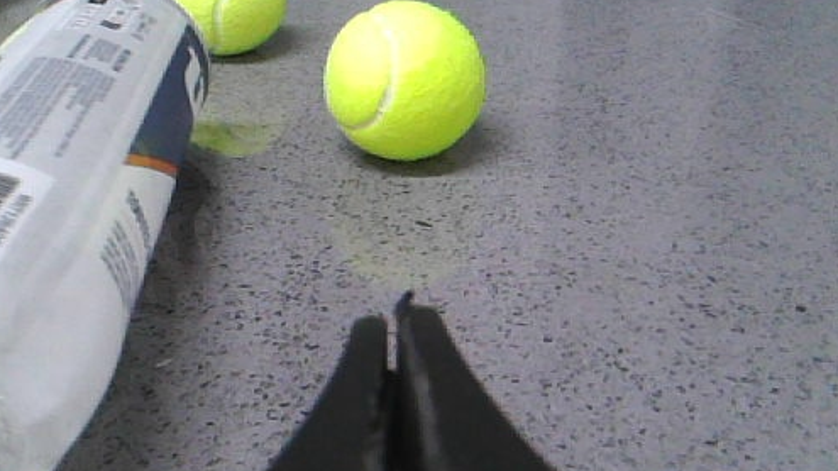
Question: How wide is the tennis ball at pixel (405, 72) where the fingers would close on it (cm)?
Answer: Looks like 6.4 cm.

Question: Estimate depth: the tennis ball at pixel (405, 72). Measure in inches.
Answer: The tennis ball at pixel (405, 72) sits about 12.5 in away.

